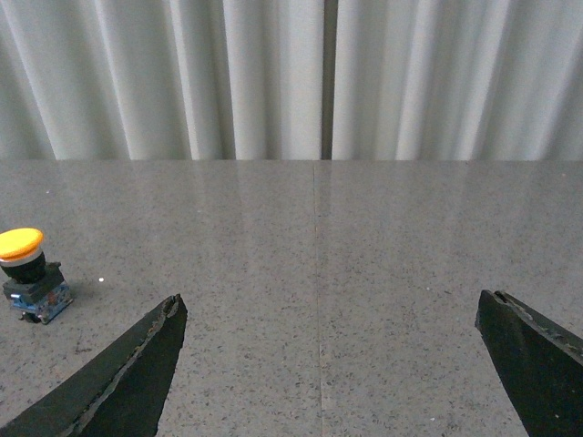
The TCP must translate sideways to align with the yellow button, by 22.8cm to the left.
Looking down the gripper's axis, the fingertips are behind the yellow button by 16.5cm.
